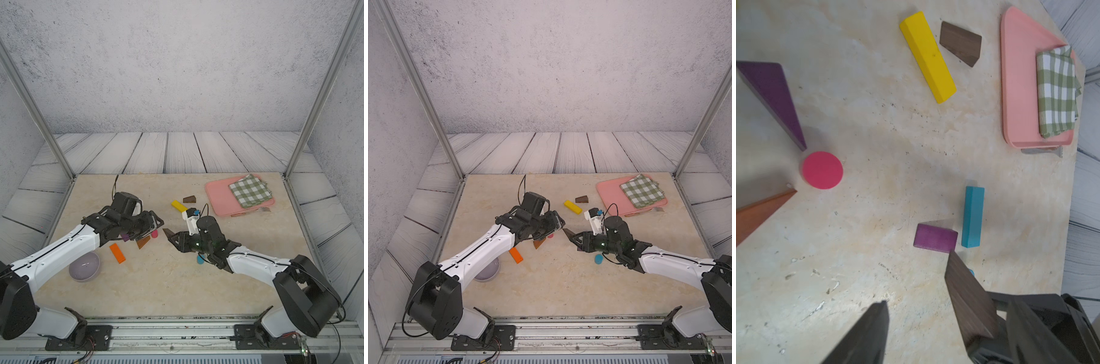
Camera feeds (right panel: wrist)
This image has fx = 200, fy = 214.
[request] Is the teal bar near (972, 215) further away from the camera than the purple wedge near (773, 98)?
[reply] Yes
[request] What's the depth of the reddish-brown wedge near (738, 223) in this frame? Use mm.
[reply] About 158 millimeters
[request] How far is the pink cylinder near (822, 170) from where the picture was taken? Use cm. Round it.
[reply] About 18 centimeters
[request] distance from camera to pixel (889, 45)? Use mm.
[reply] About 243 millimeters
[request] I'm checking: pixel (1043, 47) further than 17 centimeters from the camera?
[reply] Yes
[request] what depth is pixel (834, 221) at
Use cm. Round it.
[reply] About 22 centimeters
